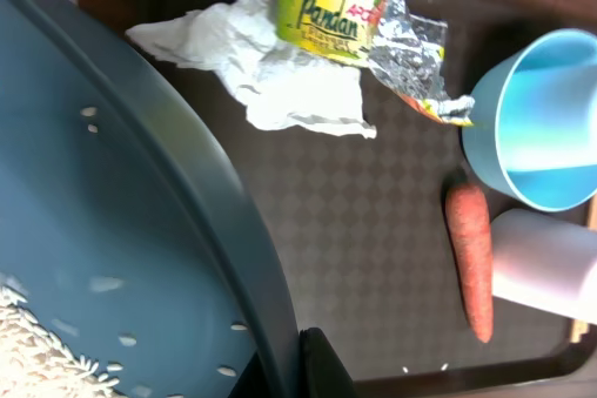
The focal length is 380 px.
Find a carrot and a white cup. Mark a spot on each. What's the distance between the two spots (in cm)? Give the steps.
Carrot: at (468, 218), depth ≈ 27.1 cm
White cup: at (570, 270), depth ≈ 24.4 cm
Difference across the image ≈ 6.4 cm
Depth difference = 27.1 - 24.4 = 2.7 cm
Total distance = sqrt(difference across the image^2 + depth difference^2) = sqrt(6.4^2 + 2.7^2) = 6.9 cm
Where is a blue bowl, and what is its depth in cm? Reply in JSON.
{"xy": [554, 189], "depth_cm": 28.1}
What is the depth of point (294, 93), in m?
0.232
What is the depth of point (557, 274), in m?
0.251
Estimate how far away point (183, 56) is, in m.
0.213
